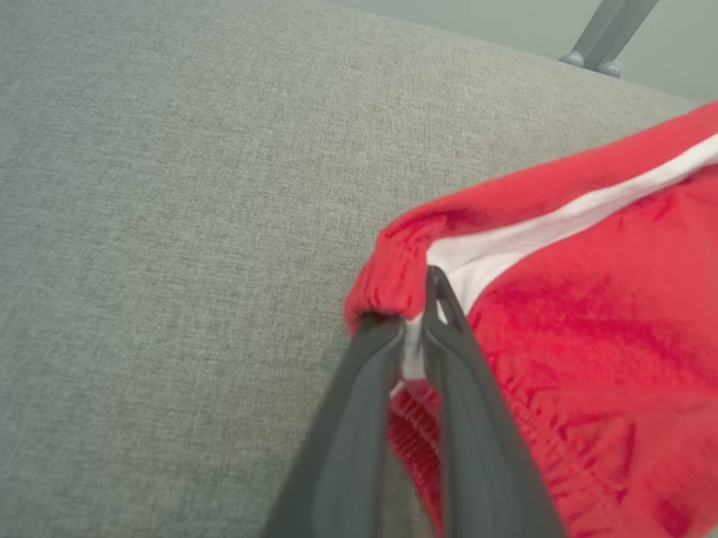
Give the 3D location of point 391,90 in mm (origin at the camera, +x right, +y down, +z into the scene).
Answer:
(18, -98, 200)

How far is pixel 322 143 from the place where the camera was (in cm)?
17.3

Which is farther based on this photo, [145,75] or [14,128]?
[145,75]

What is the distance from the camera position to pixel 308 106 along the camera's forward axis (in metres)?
0.184

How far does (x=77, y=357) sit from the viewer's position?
0.122 meters

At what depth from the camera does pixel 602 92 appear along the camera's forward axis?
24.3 centimetres

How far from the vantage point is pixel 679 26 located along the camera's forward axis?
447 mm

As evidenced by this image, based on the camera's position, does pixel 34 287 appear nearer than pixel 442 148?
Yes

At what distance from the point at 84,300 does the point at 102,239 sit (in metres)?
0.024

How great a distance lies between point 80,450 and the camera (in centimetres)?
11.2

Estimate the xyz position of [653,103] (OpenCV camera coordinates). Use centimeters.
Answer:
(22.1, -12.5, 24.9)

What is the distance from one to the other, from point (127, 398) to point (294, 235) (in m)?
0.076

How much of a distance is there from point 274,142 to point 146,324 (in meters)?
0.092

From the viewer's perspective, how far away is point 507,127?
0.650 ft

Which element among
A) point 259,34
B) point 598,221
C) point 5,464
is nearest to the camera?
point 5,464

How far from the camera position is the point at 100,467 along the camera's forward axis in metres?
0.110

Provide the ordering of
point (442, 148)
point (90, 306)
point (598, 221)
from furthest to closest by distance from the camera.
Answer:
point (442, 148) → point (598, 221) → point (90, 306)

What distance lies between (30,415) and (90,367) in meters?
0.019

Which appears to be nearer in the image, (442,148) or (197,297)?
(197,297)

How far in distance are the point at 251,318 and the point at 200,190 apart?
60 millimetres

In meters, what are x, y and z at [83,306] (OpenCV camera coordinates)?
(-0.091, 0.012, 0.130)

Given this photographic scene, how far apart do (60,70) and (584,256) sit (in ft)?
0.826

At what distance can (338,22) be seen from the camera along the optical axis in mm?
229
